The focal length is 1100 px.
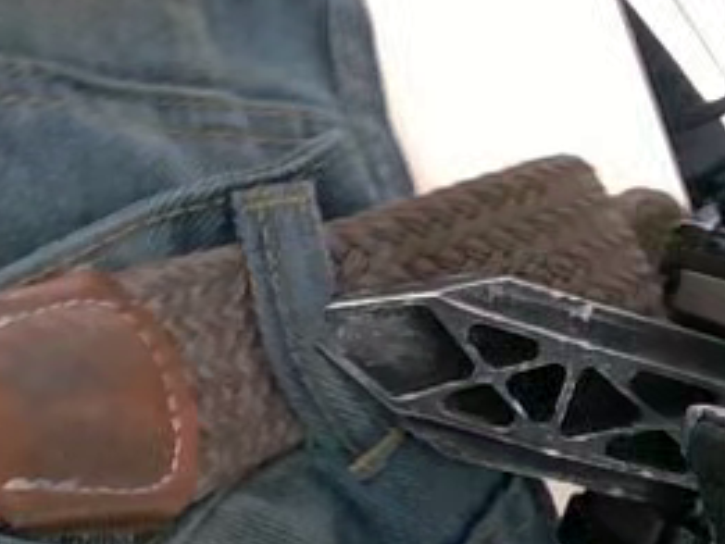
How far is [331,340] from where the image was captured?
0.168 metres

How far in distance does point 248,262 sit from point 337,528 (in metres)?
0.043

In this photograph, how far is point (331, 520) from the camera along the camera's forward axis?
16.7cm

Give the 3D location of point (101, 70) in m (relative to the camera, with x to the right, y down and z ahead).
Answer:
(-0.039, -0.030, 0.163)

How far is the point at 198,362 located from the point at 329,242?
1.55 inches

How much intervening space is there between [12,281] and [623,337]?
9.3cm

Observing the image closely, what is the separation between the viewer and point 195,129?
0.580 ft

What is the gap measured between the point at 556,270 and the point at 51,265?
86 mm

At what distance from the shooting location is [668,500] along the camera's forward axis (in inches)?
7.19

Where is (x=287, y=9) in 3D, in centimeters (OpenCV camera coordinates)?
(-1.6, -5.2, 22.2)

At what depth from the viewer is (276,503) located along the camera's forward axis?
15.7cm

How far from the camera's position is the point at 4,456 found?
4.41 inches

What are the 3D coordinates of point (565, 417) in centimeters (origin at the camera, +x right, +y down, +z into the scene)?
(3.1, 2.3, 17.5)

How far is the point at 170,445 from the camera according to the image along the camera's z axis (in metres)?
0.134

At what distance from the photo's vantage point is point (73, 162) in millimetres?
147

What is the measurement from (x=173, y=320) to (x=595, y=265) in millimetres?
76

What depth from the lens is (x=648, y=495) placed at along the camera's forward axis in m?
0.182
